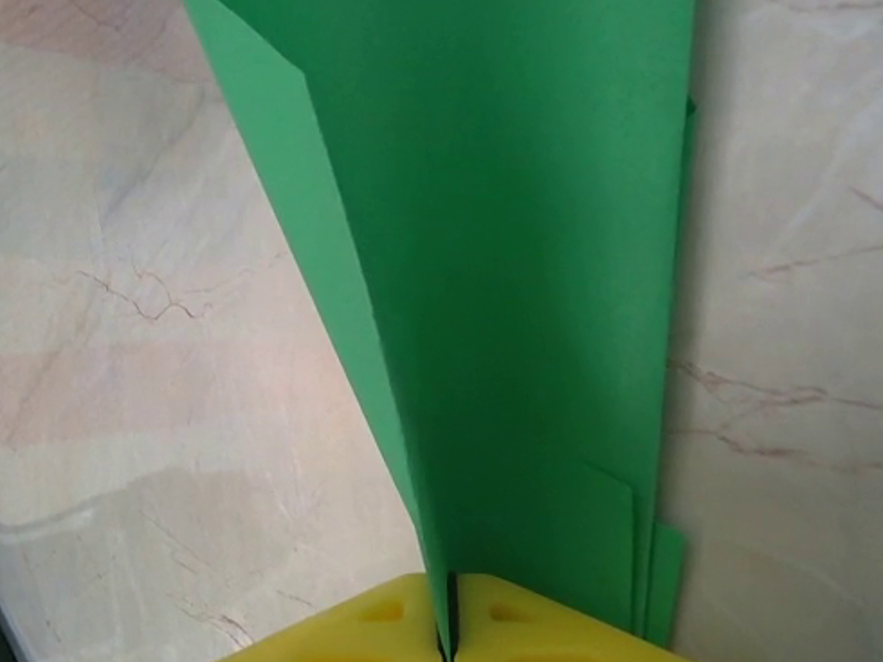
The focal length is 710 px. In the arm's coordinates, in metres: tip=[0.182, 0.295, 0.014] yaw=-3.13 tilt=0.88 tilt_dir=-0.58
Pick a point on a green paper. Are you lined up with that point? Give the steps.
Green paper: pixel (453, 85)
Spot straight below the gripper: (484, 599)
Error right in the picture: about 0.004 m
Error up in the picture: about 0.067 m
Picture right, in the arm's axes = (cos(yaw), sin(yaw)) = (cos(-3.13), sin(-3.13)) = (-1.000, -0.012)
Picture up, in the arm's axes = (-sin(yaw), cos(yaw)) = (0.012, -1.000)
Move = error right * picture right + error up * picture up = 0.004 * (-1.000, -0.012) + 0.067 * (0.012, -1.000) = (-0.003, -0.067) m
Goal = tip + move = (0.182, 0.295) + (-0.003, -0.067) = (0.179, 0.228) m
Length of the move = sqrt((-0.003)^2 + (-0.067)^2) = 0.067 m
Lined up (within 0.02 m)? 0.067 >= 0.02, so no
